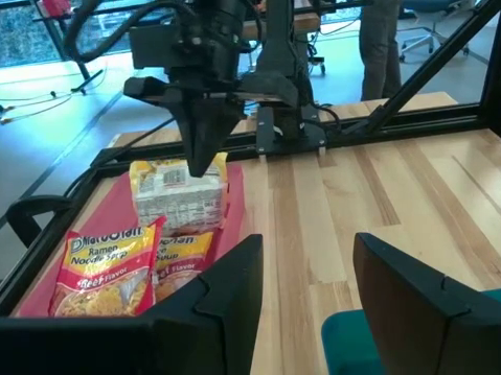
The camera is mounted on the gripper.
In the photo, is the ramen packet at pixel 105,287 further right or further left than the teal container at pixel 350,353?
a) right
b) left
b
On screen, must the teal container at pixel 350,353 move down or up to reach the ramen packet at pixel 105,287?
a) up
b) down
a
